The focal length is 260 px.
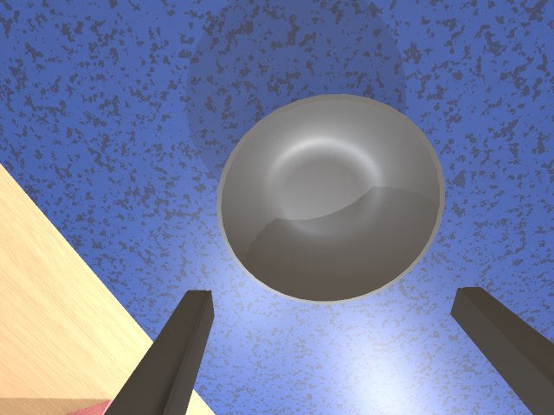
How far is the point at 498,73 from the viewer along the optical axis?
0.165 metres

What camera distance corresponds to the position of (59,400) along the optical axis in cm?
130.2

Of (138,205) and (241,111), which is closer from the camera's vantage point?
(241,111)

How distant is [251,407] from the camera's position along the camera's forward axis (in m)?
0.294

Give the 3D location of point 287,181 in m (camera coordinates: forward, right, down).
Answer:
(0.193, 0.008, -0.019)

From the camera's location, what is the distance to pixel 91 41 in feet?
0.551

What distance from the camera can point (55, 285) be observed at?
1039 millimetres

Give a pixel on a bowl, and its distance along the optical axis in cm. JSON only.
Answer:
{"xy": [331, 199], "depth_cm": 19.6}

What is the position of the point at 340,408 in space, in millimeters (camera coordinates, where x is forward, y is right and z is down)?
(289, 70, 222)

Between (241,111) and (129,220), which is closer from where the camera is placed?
(241,111)

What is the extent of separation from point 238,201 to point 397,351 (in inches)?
8.55

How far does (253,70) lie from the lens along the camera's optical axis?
0.559 feet

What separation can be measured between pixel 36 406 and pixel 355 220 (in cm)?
197.9

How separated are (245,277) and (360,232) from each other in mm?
106

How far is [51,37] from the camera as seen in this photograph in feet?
0.552

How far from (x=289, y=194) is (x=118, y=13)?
15.9 cm

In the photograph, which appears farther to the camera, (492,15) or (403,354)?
(403,354)

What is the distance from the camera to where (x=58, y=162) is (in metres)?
0.198
